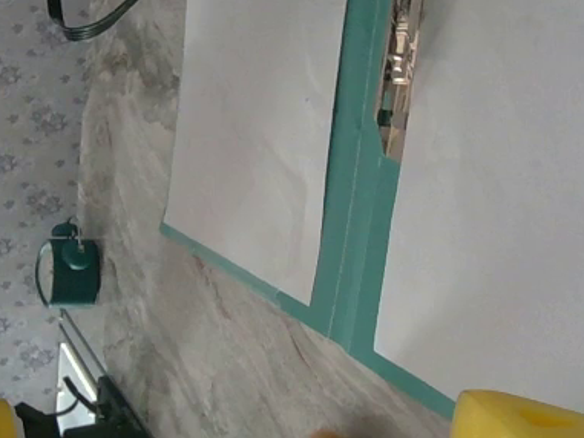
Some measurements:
Could you estimate how far point (230, 183) is from the camera? -> Looks like 17.0 inches.
Of the two, point (25, 296) and point (347, 3), which is closest to the camera? -> Point (347, 3) is closest.
Between point (374, 114) and point (126, 391), which is further from where the shot was taken? -> Point (126, 391), I'd say.
